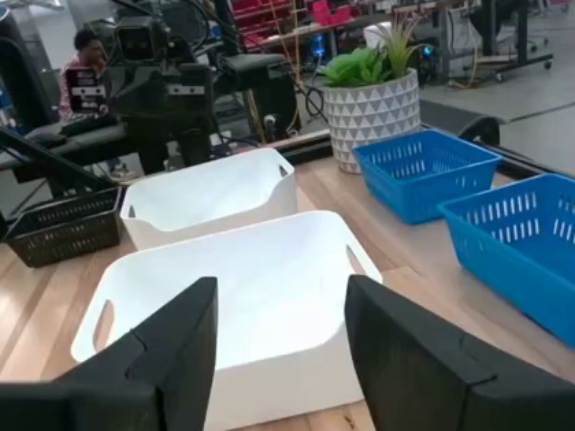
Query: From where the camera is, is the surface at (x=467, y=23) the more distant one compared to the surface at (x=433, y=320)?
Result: Yes.
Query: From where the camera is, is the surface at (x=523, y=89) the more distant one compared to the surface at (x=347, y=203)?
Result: Yes.
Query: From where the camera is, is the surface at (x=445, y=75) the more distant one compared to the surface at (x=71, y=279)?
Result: Yes.
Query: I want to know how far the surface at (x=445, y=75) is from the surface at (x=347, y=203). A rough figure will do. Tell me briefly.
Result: Close to 347 cm.
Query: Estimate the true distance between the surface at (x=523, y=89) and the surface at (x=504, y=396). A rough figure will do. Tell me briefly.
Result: Just about 366 cm.
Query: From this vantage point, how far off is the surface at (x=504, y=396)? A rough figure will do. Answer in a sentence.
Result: The camera is 6 cm from the surface at (x=504, y=396).
